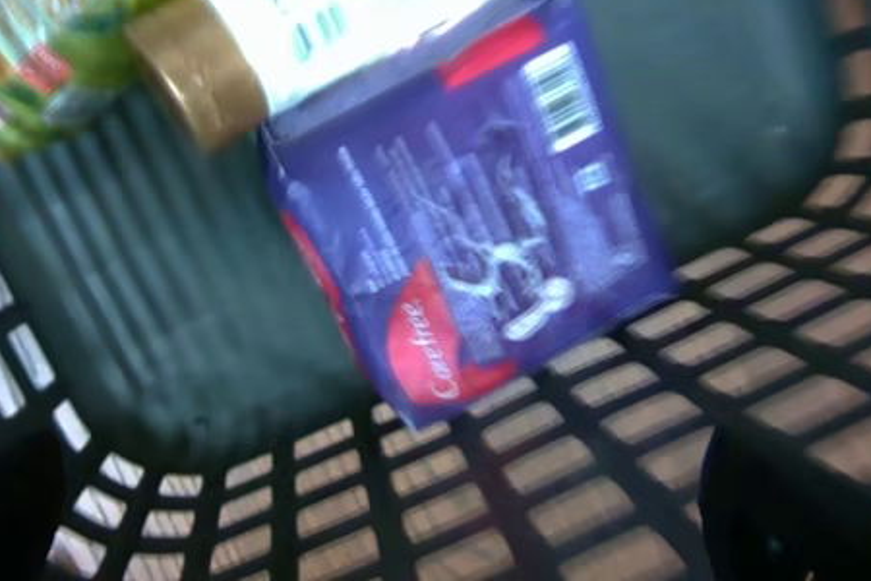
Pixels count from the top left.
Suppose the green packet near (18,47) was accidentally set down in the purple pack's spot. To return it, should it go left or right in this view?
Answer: Left.
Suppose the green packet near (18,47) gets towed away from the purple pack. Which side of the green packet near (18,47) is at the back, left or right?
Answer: Right.
